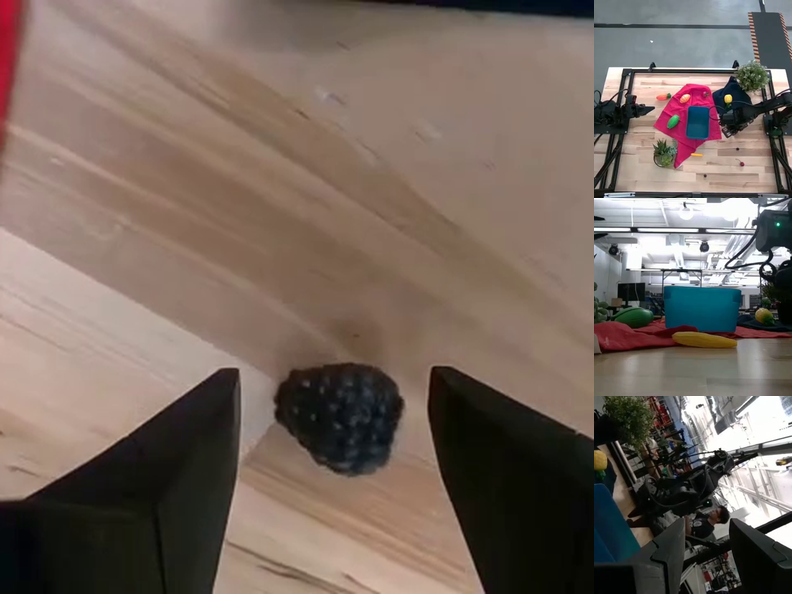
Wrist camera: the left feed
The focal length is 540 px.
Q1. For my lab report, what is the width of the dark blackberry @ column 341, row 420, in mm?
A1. Roughly 29mm.

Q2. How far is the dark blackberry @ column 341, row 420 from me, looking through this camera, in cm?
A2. Roughly 11.5cm.

